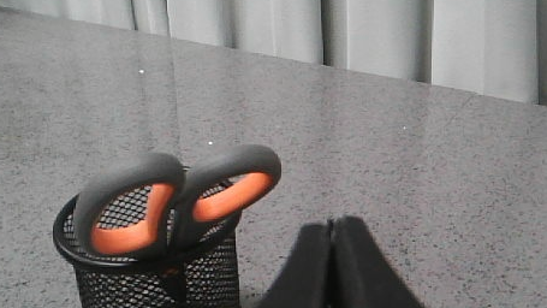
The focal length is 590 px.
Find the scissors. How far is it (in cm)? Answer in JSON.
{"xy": [123, 209], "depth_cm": 33.2}
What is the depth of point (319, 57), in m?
0.821
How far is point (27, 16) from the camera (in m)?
1.033
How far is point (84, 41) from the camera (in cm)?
89.3
